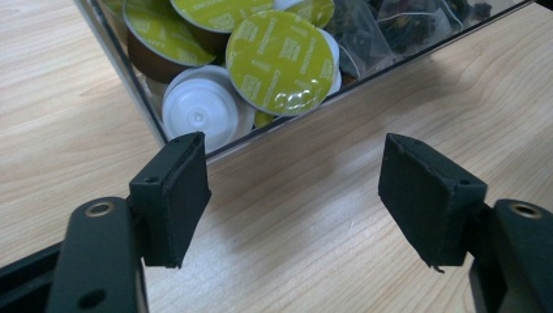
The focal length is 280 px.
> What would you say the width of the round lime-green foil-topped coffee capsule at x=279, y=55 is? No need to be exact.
The round lime-green foil-topped coffee capsule at x=279, y=55 is roughly 5 cm across.
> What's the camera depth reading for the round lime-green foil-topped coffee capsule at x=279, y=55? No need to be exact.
The round lime-green foil-topped coffee capsule at x=279, y=55 sits 13 cm from the camera.
